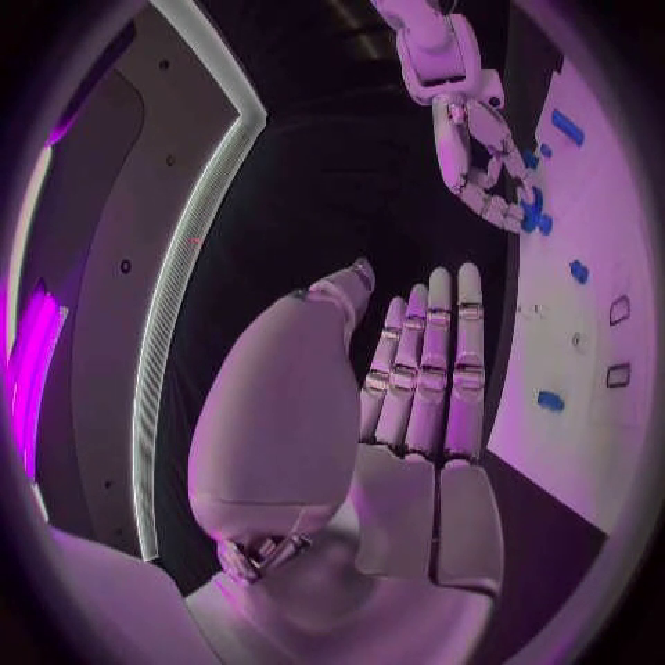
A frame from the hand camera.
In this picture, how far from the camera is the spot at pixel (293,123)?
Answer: 1067 mm.
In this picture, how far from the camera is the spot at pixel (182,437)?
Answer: 718 mm.
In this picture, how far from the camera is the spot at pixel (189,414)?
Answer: 717 mm.
